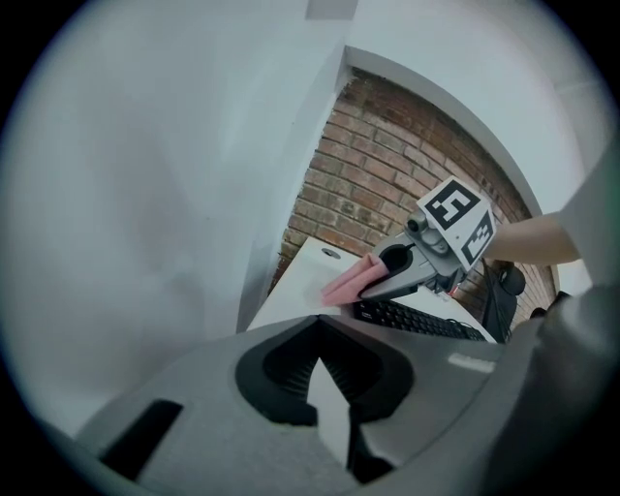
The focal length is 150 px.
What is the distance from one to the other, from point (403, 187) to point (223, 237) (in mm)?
594

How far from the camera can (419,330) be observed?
0.615ft

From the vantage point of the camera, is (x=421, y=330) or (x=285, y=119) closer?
(x=421, y=330)

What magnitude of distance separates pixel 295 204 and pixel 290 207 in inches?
1.00

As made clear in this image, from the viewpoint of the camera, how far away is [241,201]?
11.82 inches

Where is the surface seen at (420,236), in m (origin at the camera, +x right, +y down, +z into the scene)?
(0.143, -0.011, 0.169)

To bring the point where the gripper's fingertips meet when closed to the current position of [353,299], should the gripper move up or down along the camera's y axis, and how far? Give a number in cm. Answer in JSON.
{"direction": "down", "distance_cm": 2.4}

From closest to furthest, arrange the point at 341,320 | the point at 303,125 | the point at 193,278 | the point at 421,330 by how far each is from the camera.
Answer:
the point at 341,320 < the point at 421,330 < the point at 193,278 < the point at 303,125

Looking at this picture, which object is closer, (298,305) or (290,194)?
(298,305)

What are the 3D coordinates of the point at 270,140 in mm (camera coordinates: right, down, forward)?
(-93, -229, 273)

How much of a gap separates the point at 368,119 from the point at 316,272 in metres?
0.563

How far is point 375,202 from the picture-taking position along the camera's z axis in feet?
1.626

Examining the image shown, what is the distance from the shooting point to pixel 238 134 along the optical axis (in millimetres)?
211

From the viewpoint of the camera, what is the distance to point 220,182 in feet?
0.770

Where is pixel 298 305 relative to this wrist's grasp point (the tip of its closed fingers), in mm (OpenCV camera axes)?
(-29, 32, 89)

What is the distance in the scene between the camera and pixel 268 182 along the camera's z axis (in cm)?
33.1

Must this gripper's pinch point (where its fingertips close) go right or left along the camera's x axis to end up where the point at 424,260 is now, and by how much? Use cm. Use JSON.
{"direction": "right", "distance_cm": 13.3}

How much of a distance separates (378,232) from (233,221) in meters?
0.475

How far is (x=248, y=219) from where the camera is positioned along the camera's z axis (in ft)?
1.111

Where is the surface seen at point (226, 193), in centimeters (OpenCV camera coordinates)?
(-17.4, -10.4, 25.8)

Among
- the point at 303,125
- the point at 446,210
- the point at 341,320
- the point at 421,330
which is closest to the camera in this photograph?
the point at 341,320

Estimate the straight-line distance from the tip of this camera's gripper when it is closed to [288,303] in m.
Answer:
0.098

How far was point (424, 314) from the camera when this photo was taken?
0.787ft

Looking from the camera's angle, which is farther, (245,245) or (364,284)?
(245,245)

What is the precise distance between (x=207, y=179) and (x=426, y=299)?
2.180 feet

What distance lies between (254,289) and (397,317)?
1.536ft

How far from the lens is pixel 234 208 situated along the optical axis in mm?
295
